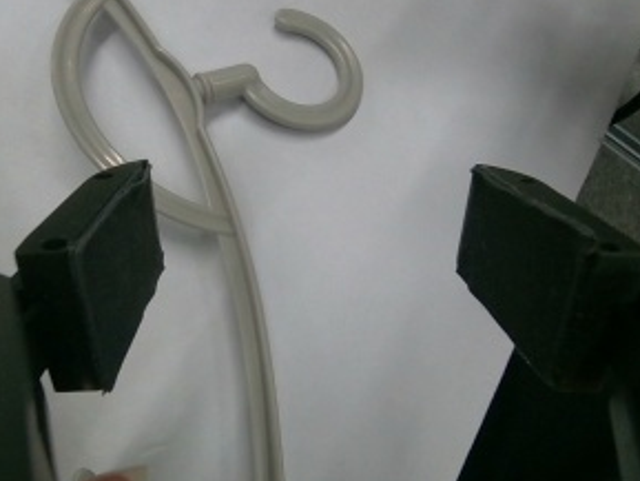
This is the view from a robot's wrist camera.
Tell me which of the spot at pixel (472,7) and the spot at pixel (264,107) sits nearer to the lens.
the spot at pixel (264,107)
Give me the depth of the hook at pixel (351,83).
23 centimeters
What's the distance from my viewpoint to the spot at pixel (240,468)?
16 centimeters
